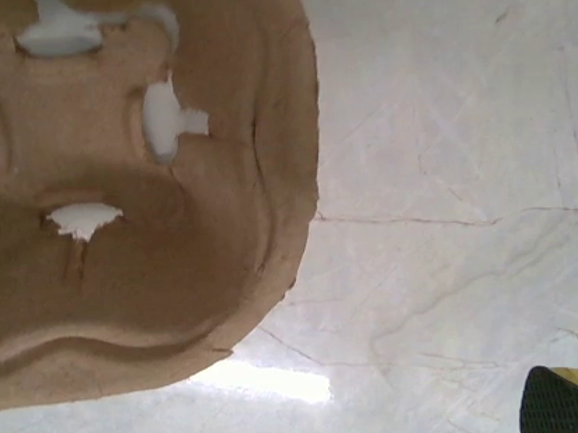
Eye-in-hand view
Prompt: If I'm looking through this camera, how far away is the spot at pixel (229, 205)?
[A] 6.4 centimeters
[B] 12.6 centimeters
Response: [B] 12.6 centimeters

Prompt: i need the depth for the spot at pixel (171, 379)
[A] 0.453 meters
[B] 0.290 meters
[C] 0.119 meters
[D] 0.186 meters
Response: [C] 0.119 meters

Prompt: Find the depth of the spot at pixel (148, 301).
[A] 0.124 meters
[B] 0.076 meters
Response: [A] 0.124 meters

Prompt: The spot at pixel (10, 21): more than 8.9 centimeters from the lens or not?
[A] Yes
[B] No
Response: [A] Yes

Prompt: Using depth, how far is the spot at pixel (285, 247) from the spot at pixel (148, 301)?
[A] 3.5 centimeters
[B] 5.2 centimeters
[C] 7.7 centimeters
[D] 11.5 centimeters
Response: [A] 3.5 centimeters

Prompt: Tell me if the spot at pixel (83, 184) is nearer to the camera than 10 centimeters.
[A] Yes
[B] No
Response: [B] No

